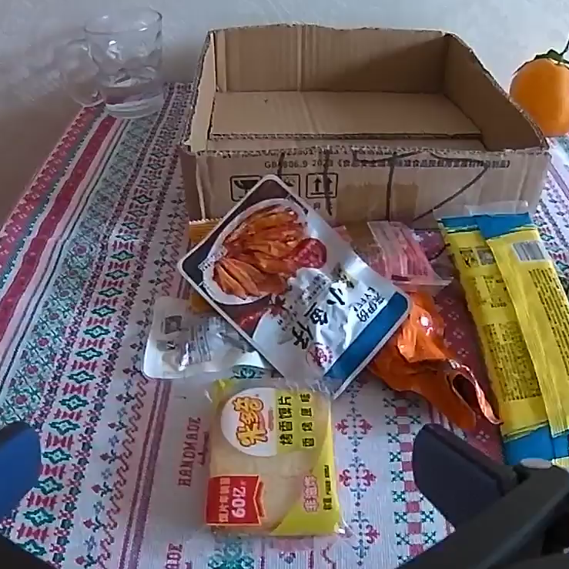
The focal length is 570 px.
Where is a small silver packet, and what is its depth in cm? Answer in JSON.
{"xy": [189, 346], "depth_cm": 32.0}
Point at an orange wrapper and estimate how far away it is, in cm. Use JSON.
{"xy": [427, 361], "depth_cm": 27.7}
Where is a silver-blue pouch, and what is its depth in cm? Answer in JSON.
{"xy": [289, 284], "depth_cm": 31.2}
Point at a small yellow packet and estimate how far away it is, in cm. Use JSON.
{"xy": [273, 461], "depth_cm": 24.8}
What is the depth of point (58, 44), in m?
0.592
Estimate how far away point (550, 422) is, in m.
0.257
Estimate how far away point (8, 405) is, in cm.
30.4
